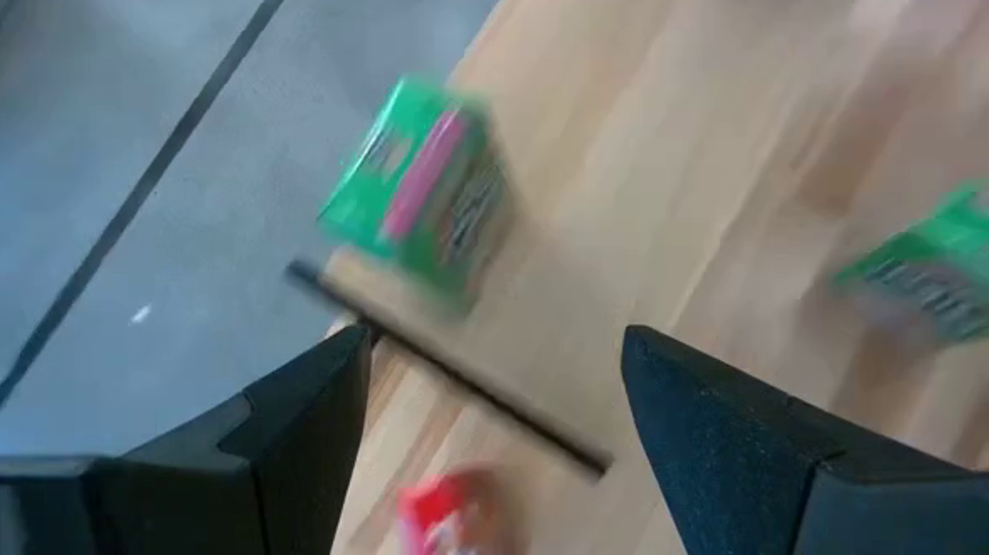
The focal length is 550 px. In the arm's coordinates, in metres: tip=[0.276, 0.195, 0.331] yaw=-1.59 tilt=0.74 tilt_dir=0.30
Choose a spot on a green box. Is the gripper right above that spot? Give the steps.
Green box: at (414, 200)
Where the gripper would land: (577, 412)
Gap right in the image ~ -0.044 m
Gap up in the image ~ 0.070 m
Image right, in the arm's axes = (cos(yaw), sin(yaw)) = (cos(-1.59), sin(-1.59)) = (-0.019, -1.000)
Image up, in the arm's axes = (-sin(yaw), cos(yaw)) = (1.000, -0.019)
Move = gap right * image right + gap up * image up = -0.044 * (-0.019, -1.000) + 0.070 * (1.000, -0.019) = (0.071, 0.043) m
Goal = tip + move = (0.276, 0.195) + (0.071, 0.043) = (0.347, 0.238) m
Distance to move = sqrt(0.071**2 + 0.043**2) = 0.083 m
Lined up (within 0.02 m)? 0.083 >= 0.02, so no
